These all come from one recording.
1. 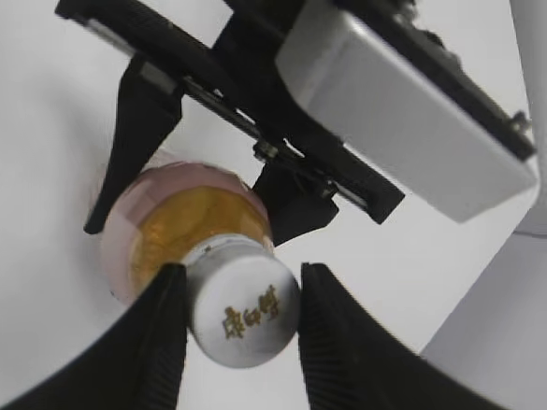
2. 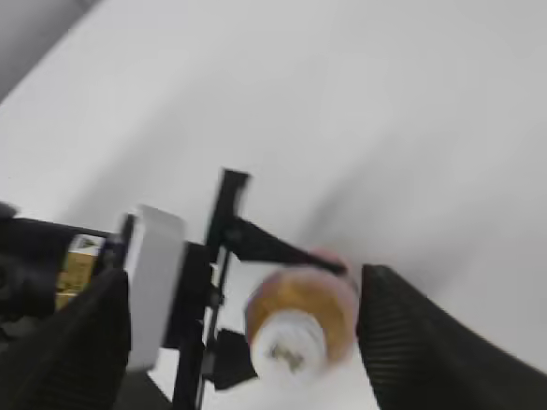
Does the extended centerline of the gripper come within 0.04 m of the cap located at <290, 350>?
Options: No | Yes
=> No
